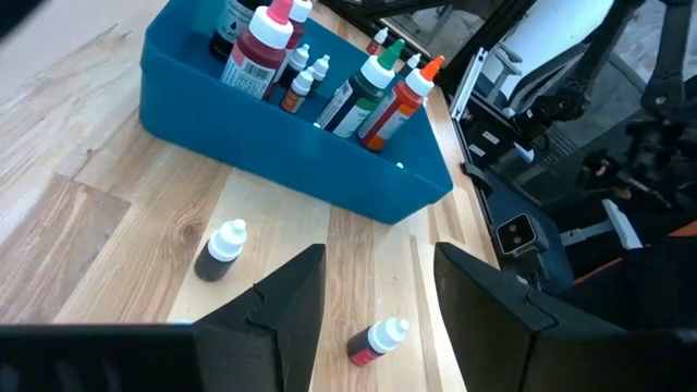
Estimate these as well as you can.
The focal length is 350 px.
> how much further forward from the fingertips to the small red bottle located at <377, 337>
Report lengths in mm. No need to be exact. Spell it out.
seventy-six millimetres
> Which way, up or down in its own camera frame, should the end effector shift to point directly at the small red bottle located at <377, 337>?
down
